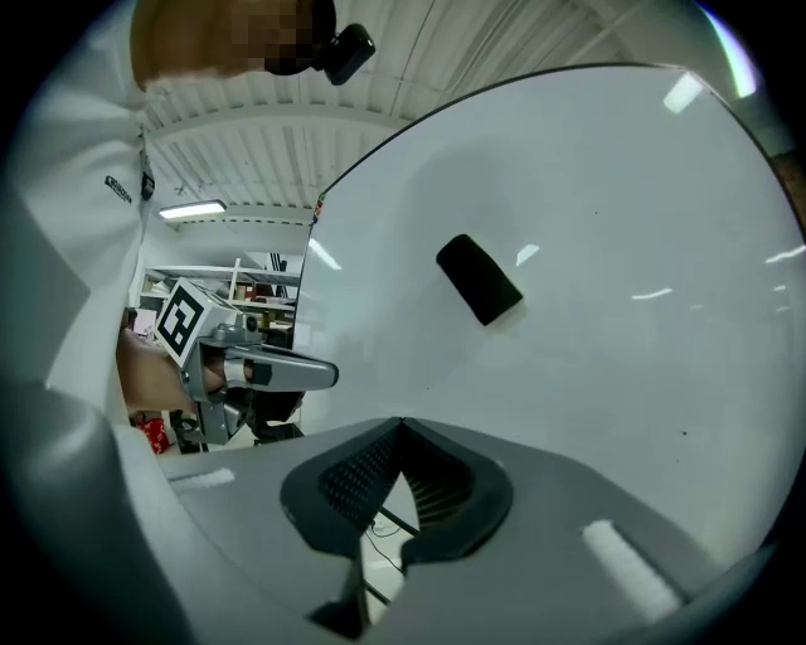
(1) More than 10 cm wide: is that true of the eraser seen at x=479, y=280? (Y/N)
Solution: N
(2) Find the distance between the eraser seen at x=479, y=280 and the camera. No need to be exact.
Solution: 22 cm or so.
